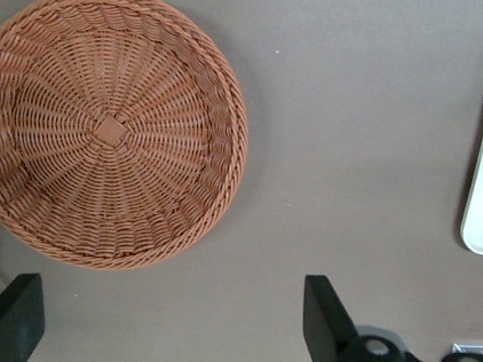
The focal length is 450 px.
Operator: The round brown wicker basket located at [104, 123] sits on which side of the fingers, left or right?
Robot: Left.
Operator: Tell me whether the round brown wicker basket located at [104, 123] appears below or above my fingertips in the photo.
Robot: Above.
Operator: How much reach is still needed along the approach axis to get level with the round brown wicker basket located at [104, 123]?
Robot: About 33.1cm.
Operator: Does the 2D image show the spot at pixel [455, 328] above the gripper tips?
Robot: No.
